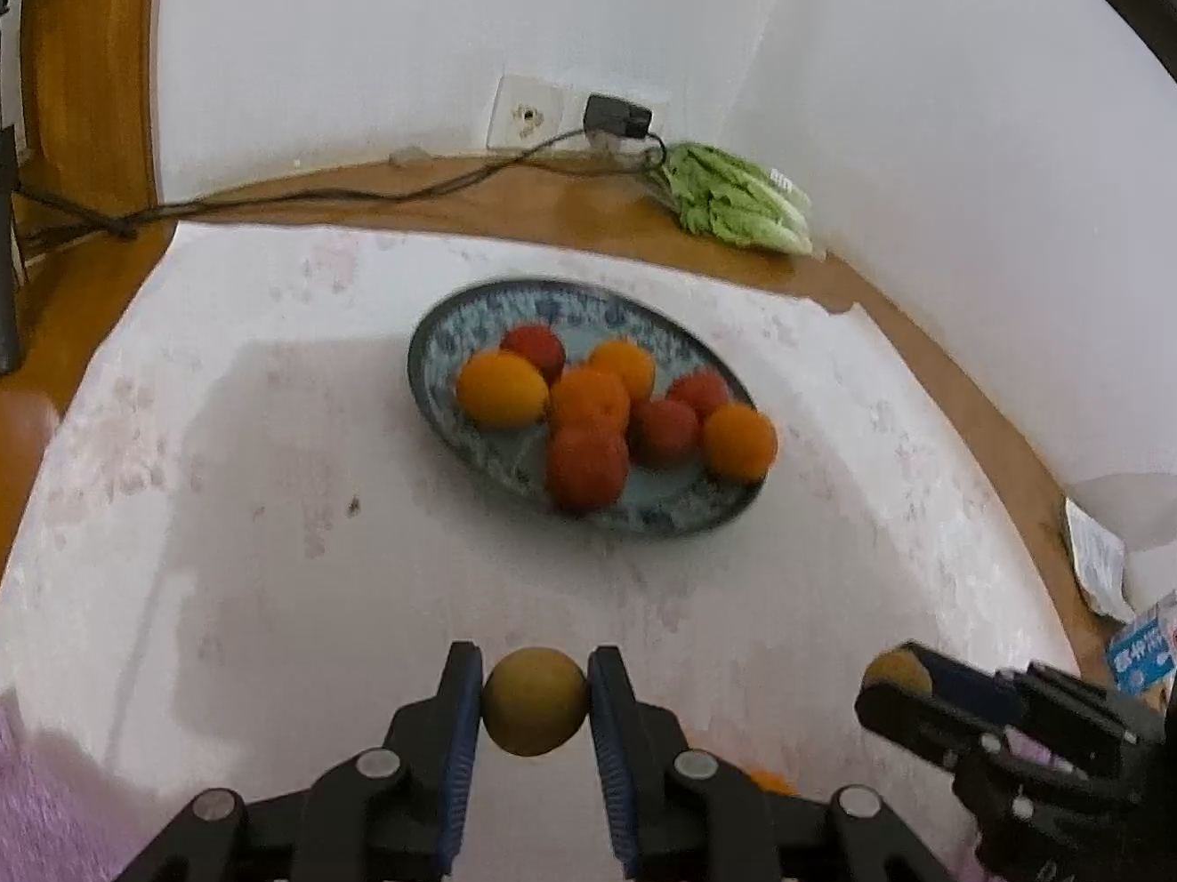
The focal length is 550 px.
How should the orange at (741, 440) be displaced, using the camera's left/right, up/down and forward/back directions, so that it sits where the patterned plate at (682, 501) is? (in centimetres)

left by 2.4, down by 2.5, forward by 1.2

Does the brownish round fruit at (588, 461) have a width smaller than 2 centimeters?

no

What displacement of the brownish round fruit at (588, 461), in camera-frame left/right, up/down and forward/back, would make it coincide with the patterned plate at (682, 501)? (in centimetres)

right by 4.6, down by 1.3, forward by 3.8

